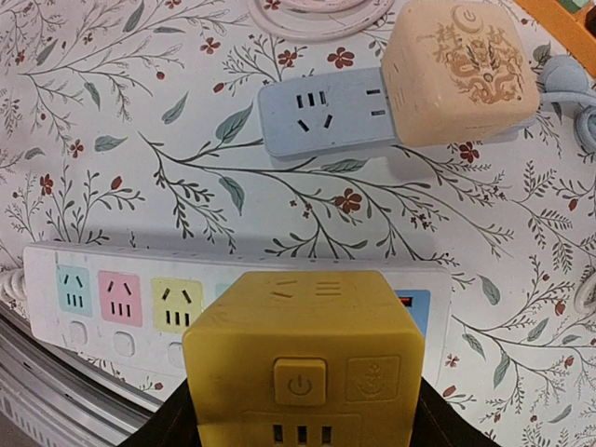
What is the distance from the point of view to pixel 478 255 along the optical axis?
7.35 inches

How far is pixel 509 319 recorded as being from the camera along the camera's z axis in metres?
0.185

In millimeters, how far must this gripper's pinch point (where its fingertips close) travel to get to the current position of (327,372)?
32

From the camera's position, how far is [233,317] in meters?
0.078

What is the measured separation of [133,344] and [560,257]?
0.999 ft

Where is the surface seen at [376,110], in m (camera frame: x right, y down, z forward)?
(0.042, -0.061, 0.163)

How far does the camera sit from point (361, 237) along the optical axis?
192 mm

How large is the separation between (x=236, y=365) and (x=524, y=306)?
21.3cm

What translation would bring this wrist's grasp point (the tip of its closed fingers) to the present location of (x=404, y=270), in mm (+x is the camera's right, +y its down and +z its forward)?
(56, -26, 72)

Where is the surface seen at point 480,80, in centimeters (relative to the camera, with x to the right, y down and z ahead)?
(7.1, -5.5, 10.2)

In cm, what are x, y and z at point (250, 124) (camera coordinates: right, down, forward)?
(-3.2, -6.2, 19.6)

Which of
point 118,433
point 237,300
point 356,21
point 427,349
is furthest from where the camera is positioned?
point 118,433

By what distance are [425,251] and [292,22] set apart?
17.9 centimetres

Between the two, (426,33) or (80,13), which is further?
(80,13)

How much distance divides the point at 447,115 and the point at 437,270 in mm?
89

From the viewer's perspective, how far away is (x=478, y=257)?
0.612 feet

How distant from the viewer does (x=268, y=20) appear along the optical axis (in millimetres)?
193

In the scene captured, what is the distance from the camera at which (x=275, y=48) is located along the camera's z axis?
0.194 meters

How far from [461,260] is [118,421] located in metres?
0.305

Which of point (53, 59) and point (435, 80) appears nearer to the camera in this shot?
point (435, 80)

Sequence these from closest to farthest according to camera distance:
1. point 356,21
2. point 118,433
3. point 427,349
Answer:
point 427,349 → point 356,21 → point 118,433

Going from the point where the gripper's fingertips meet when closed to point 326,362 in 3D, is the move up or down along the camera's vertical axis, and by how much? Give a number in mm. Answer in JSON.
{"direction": "up", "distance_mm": 21}

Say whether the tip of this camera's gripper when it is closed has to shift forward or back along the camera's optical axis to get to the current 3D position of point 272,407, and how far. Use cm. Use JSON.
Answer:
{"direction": "back", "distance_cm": 2.4}

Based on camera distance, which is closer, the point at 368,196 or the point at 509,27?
the point at 509,27

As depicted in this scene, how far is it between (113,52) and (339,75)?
0.187 metres

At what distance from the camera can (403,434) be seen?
0.066 m

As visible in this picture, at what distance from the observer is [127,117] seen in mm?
202
